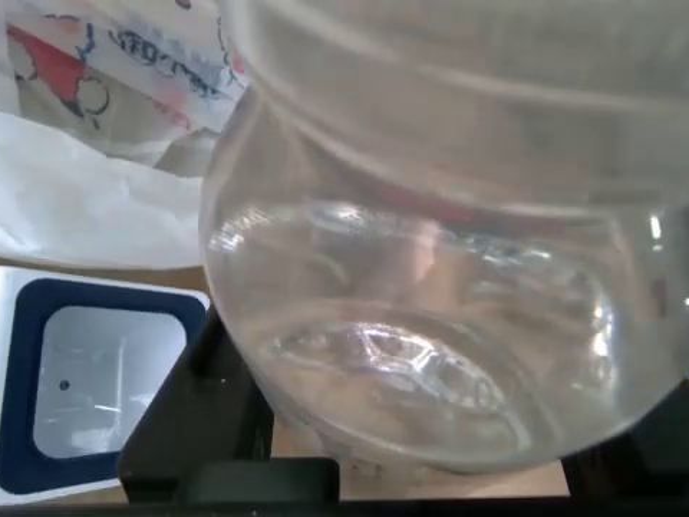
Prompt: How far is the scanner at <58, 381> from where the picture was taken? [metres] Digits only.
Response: 0.212

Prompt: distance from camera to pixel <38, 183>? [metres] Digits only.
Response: 0.197

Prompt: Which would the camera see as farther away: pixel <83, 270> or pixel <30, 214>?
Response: pixel <83, 270>

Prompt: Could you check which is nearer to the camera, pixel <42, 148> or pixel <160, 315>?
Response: pixel <42, 148>

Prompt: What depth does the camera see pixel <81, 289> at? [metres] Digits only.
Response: 0.226

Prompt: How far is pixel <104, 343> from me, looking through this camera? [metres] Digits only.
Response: 0.231

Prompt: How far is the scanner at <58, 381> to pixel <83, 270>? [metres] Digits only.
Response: 0.058

